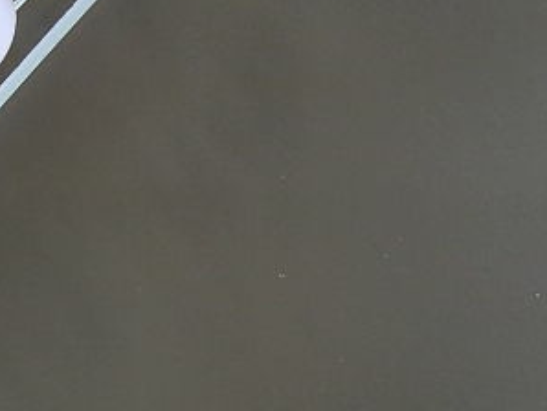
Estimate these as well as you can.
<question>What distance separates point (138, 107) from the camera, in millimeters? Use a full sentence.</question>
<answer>From where the picture was taken, point (138, 107) is about 420 mm away.</answer>
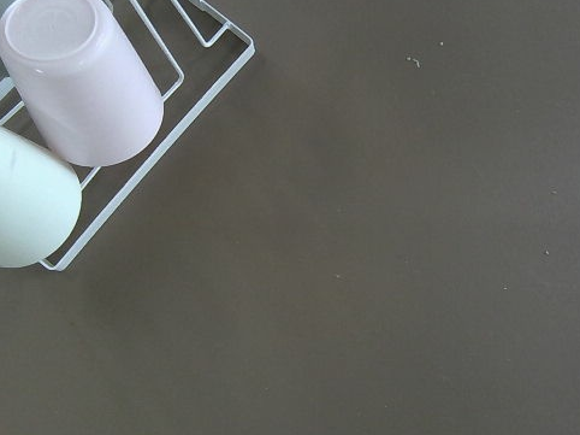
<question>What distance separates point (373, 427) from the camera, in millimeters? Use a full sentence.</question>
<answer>From where the picture was taken, point (373, 427) is about 391 mm away.</answer>
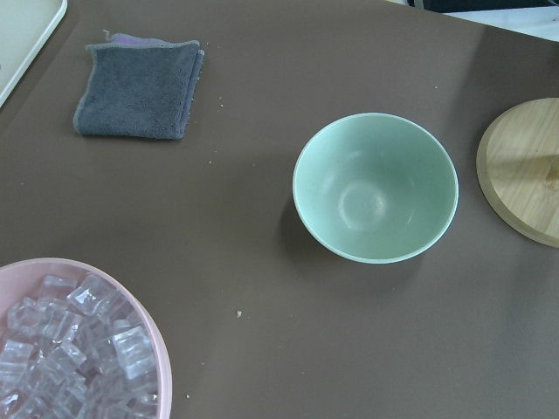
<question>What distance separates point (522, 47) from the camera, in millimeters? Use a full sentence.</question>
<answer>From where the picture was taken, point (522, 47) is about 430 mm away.</answer>
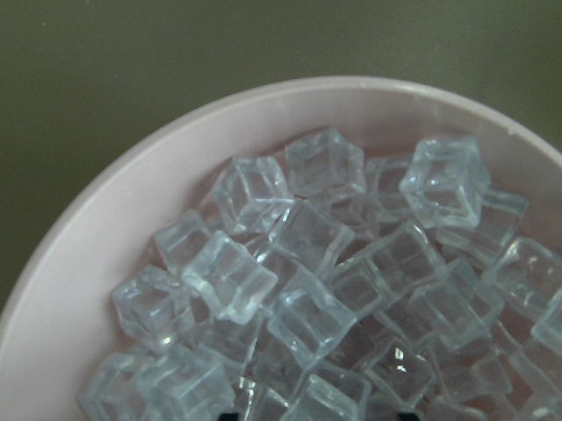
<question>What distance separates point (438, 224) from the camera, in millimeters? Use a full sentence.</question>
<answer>From where the picture was taken, point (438, 224) is about 144 mm away.</answer>
